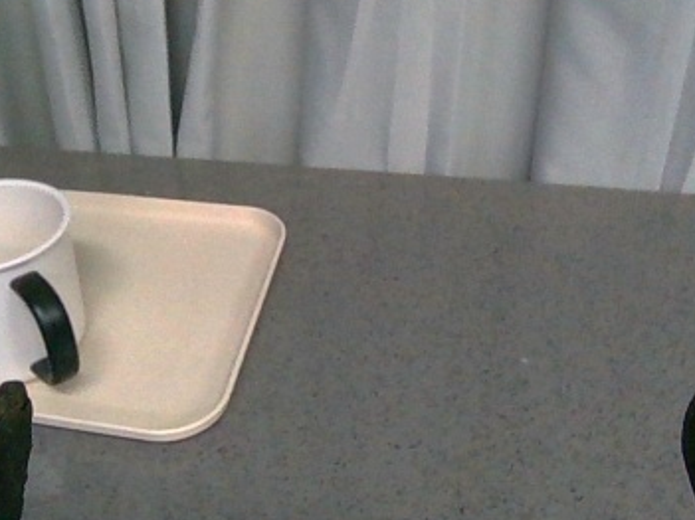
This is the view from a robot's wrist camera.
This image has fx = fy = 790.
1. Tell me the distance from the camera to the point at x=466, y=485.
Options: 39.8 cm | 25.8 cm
39.8 cm
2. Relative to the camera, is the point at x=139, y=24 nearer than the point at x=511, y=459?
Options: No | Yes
No
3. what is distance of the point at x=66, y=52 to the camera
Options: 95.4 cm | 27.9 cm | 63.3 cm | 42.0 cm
63.3 cm
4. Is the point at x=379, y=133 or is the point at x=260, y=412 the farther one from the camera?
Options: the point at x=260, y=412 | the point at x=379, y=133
the point at x=379, y=133
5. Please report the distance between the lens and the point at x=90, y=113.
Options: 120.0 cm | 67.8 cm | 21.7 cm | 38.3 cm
67.8 cm
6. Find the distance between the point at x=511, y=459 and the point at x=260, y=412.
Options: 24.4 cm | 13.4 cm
13.4 cm
